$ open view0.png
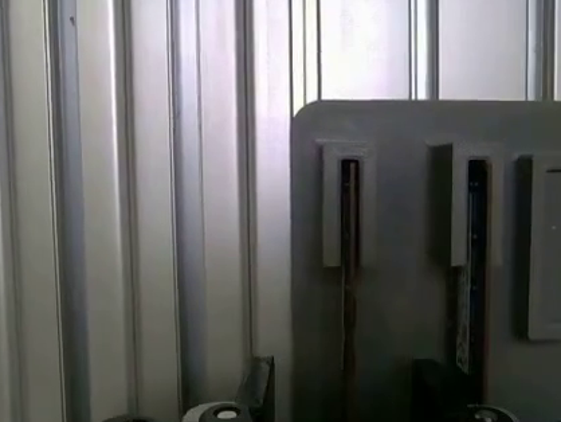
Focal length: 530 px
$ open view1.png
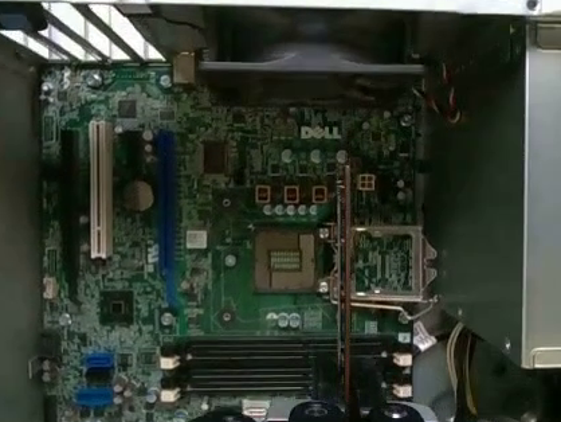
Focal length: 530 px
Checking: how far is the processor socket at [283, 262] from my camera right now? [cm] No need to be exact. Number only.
35
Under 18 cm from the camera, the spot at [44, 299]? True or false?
false
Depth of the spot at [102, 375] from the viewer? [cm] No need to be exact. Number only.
35
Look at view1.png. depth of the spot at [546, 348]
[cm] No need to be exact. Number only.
21
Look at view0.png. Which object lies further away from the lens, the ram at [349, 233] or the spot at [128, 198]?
spot at [128, 198]
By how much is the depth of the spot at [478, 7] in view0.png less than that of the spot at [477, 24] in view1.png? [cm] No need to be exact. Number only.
4
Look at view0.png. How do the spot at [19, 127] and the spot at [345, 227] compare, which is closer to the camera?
spot at [345, 227]
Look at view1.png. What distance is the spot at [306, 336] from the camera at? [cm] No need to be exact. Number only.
35
